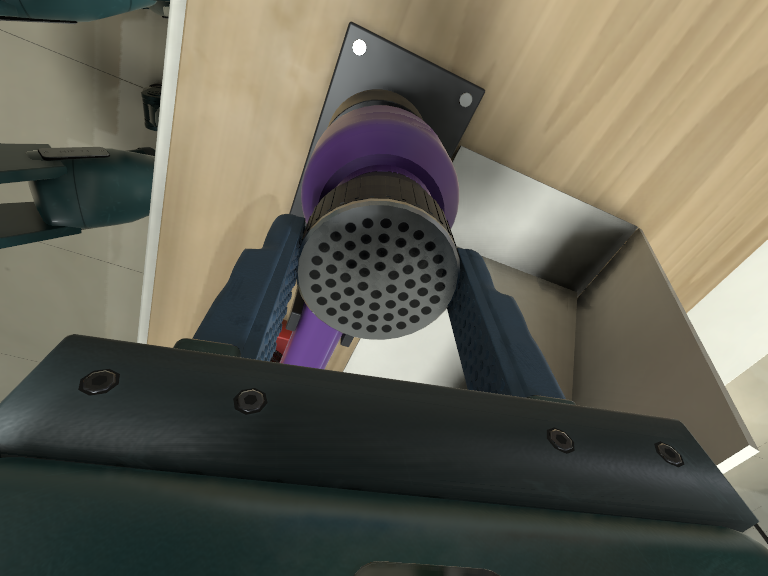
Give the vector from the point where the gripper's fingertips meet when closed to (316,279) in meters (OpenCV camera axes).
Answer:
(-0.021, 0.010, -0.016)

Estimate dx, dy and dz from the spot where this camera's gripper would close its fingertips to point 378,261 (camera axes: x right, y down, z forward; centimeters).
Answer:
(0.1, 0.4, -1.9)

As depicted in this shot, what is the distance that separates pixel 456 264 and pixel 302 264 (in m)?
0.053

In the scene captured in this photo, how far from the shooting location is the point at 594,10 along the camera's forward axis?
0.270 m

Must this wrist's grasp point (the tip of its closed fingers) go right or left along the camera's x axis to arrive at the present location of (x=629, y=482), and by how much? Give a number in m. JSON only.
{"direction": "right", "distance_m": 0.041}

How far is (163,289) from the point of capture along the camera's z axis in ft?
1.293

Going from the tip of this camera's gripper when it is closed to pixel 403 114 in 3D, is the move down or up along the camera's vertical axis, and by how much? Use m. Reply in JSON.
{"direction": "up", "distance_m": 0.070}

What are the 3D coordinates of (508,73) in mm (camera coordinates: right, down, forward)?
(93, -160, 291)

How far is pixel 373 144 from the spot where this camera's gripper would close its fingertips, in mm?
48

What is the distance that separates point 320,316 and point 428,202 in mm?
57

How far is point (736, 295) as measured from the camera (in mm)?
432

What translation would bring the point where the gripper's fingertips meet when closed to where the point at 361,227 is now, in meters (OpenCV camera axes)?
(-0.005, -0.006, -0.027)

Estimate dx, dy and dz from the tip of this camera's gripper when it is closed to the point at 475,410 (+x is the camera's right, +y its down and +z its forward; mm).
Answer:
(18, 34, -86)

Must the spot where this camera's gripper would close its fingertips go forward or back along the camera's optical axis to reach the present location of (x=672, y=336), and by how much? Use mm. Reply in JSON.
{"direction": "forward", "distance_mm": 37}

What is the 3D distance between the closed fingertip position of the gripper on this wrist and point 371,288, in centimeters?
1.9

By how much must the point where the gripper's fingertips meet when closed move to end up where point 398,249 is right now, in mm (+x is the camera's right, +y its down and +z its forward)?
(7, 0, -22)

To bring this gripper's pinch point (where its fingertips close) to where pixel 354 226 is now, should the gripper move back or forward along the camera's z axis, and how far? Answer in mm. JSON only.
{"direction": "back", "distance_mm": 27}

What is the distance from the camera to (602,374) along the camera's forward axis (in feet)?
0.770

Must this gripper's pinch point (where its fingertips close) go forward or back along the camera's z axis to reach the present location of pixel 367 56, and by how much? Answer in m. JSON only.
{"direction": "forward", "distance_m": 0.126}

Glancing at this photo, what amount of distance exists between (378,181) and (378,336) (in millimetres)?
58
